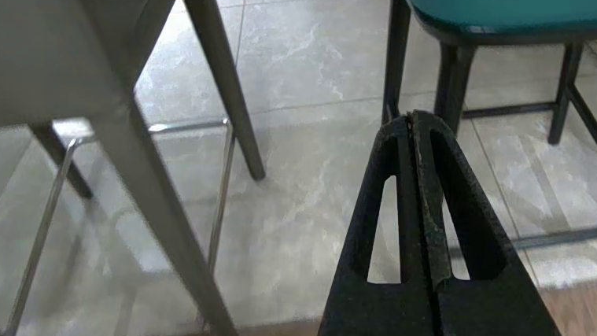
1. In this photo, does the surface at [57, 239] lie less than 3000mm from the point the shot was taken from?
yes
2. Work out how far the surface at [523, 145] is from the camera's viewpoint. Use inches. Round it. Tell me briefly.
The estimated depth of the surface at [523, 145] from the camera is 44in.
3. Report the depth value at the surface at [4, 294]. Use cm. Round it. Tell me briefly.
Looking through the camera, the surface at [4, 294] is about 106cm away.
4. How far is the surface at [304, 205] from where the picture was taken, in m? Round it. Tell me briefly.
Along the camera's viewing axis, the surface at [304, 205] is 1.08m out.
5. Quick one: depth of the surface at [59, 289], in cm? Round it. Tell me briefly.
Measured from the camera, the surface at [59, 289] is 104cm away.
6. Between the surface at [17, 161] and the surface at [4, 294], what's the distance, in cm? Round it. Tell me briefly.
The surface at [17, 161] and the surface at [4, 294] sit about 39cm from each other.
